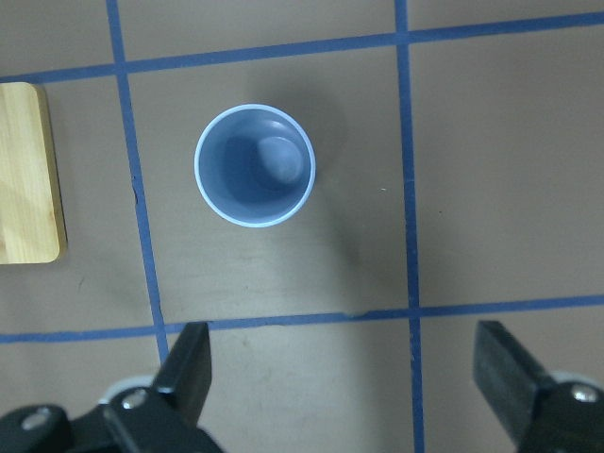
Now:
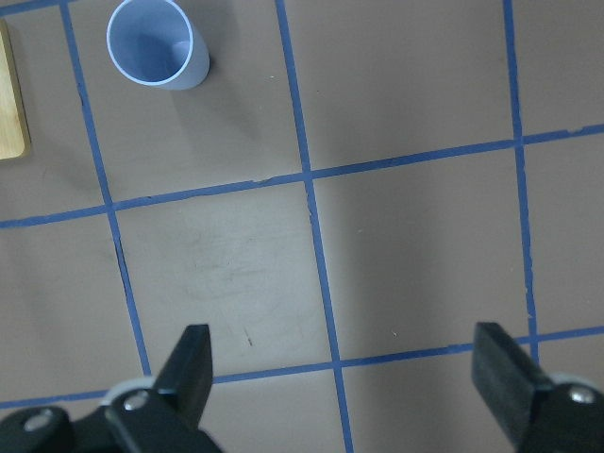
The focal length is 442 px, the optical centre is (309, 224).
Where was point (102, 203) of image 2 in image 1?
[151, 323]
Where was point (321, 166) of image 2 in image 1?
[432, 303]
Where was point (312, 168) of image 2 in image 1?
[421, 304]
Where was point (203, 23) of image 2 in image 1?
[301, 116]
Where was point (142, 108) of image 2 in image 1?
[213, 213]
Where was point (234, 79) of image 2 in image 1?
[334, 189]
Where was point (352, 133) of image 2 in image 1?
[477, 267]
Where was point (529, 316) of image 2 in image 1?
out of view
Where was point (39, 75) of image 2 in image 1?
[84, 163]
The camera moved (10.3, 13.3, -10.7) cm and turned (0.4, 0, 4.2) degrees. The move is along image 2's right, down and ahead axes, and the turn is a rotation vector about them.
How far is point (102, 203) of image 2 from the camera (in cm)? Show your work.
Match in image 1: (151, 323)
Lens distortion: small
Without the rotation = (151, 323) rotated by (-0.4, 0, -4.2) degrees = (159, 338)
Parallax in y = 338 − 203 = 135 px
Pixels from centre = 338 − 224 = 114 px
Depth = (focal length × move down − pixels from centre × move ahead) / parallax = (442 × 13.3 − 114 × (-10.7)) / 135 = (5878.6 − (-1219.8)) / 135 = 7098.4 / 135 = 52.6 cm
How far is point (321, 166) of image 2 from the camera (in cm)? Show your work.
Match in image 1: (432, 303)
Lens distortion: small
Without the rotation = (432, 303) rotated by (-0.4, 0, -4.2) degrees = (438, 297)
Parallax in y = 297 − 166 = 131 px
Pixels from centre = 297 − 224 = 73 px
Depth = (focal length × move down − pixels from centre × move ahead) / parallax = (442 × 13.3 − 73 × (-10.7)) / 131 = (5878.6 − (-781.1)) / 131 = 6659.7 / 131 = 50.8 cm
